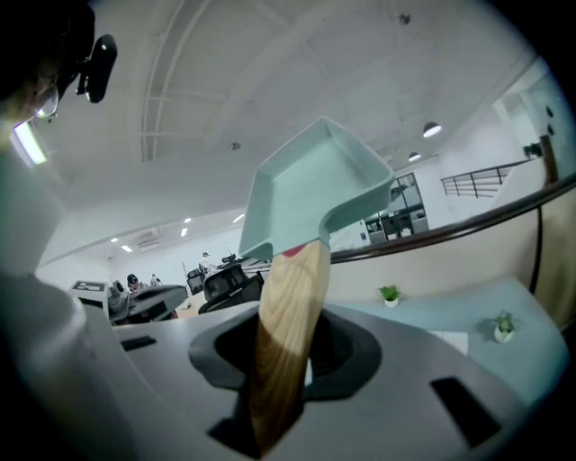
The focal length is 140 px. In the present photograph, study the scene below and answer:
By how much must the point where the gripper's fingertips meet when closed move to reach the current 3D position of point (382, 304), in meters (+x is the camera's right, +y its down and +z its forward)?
(0.461, 0.305, 0.437)

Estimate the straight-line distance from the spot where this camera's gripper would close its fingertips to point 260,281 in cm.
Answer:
104.2

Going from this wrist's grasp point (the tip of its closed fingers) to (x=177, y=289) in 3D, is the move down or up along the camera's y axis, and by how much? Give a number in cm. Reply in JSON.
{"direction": "down", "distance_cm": 6.4}

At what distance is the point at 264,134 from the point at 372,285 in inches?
132.61

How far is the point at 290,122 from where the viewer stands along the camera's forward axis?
2.50 meters

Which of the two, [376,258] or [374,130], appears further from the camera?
[374,130]

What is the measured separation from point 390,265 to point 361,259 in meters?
0.14

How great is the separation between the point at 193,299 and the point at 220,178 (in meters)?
2.40

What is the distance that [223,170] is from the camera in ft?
8.99

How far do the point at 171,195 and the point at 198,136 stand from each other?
1.24 m

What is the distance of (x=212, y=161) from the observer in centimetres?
255.3

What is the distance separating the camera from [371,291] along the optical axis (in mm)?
600

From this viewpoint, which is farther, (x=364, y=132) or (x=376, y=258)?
(x=364, y=132)

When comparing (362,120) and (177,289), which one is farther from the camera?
(362,120)

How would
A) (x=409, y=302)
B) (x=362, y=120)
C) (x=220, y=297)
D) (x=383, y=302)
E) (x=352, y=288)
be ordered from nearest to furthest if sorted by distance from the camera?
(x=409, y=302) < (x=383, y=302) < (x=352, y=288) < (x=220, y=297) < (x=362, y=120)

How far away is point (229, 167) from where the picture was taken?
285.6 cm

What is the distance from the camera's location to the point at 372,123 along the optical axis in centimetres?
279.2

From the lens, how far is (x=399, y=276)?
504 mm

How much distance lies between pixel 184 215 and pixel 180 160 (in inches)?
43.68

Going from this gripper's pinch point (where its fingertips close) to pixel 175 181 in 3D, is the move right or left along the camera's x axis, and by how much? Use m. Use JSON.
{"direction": "left", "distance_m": 2.094}

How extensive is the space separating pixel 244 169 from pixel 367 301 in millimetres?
3514

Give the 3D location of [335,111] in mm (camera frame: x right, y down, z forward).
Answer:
(1029, -2709, 2379)

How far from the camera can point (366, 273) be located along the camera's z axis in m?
0.60

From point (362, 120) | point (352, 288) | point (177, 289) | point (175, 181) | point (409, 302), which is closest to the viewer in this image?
point (177, 289)

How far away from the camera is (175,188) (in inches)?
78.13

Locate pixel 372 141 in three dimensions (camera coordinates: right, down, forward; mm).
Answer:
(2746, -2987, 3624)

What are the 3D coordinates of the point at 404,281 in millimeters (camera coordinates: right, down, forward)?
(524, 227, 490)
